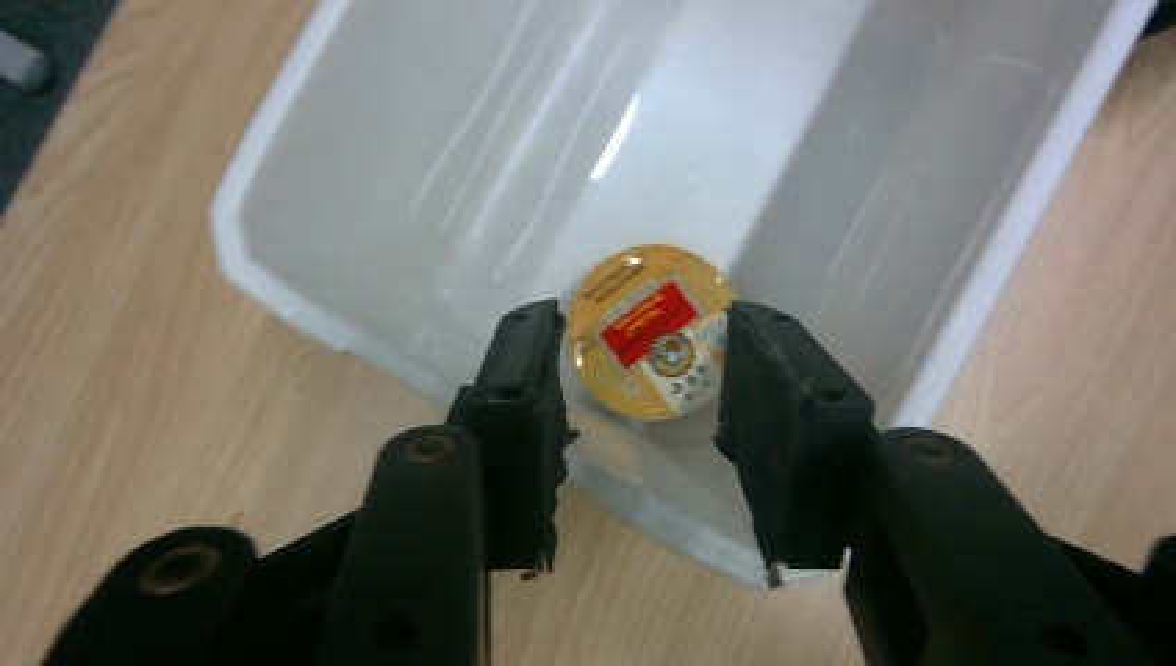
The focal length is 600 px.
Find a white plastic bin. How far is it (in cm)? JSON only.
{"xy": [417, 178], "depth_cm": 24.6}
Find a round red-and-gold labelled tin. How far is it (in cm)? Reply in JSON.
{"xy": [647, 328], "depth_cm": 22.9}
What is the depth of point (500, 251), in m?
0.277
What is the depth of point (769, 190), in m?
0.264
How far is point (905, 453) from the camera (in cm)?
7.1
